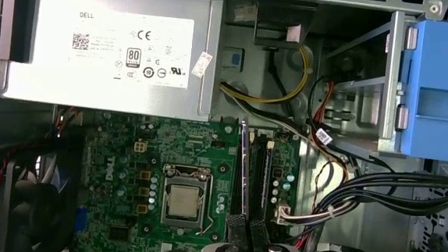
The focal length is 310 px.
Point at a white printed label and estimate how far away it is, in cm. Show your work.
Location: (133, 48)
Edge pixels: (73, 42), (191, 54)
Size in pixels = √((191 - 73)² + (54 - 42)²) = 119 px
Actual size ≈ 7.4 cm
Distance = focal length × actual size / size in pixels = 310 × 7.4 / 119 = 19.3 cm
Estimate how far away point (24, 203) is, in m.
0.218
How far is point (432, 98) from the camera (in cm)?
18.2
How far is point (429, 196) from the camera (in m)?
0.339
